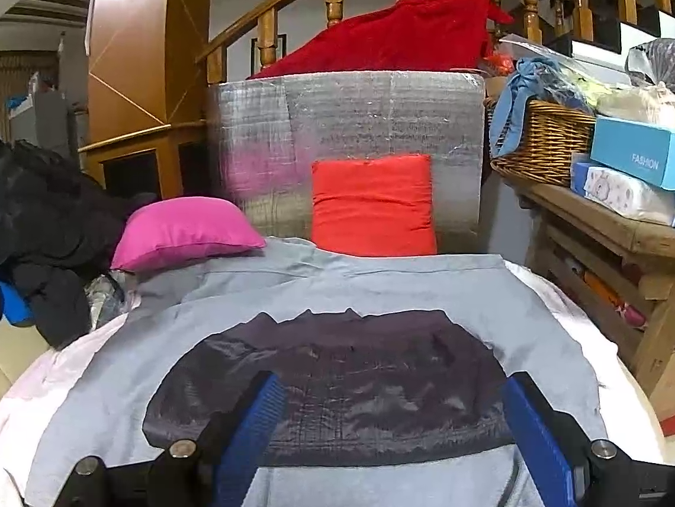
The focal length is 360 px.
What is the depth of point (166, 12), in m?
0.80
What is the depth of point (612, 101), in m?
0.69
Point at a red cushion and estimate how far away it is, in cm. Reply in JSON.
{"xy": [370, 207], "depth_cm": 116.5}
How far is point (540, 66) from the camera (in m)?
0.75
